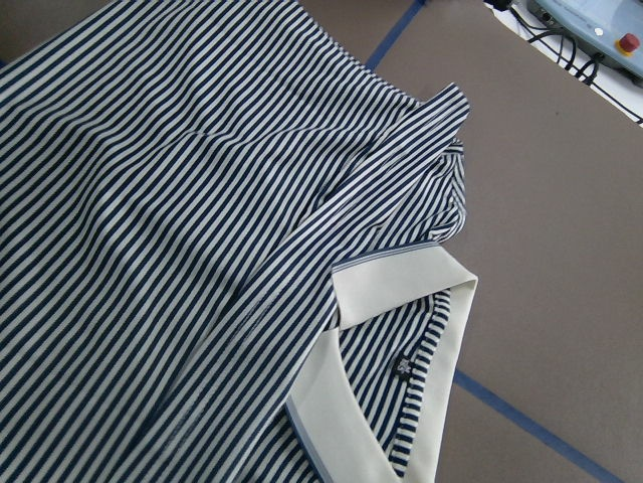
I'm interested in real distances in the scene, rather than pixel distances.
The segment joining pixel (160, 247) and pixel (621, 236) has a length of 42 cm.
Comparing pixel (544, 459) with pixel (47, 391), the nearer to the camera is pixel (47, 391).
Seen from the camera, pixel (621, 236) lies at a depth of 45 cm.
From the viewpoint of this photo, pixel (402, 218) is 35 cm away.
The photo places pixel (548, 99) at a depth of 50 cm.
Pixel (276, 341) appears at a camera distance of 28 cm.
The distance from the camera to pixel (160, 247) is 28 cm.
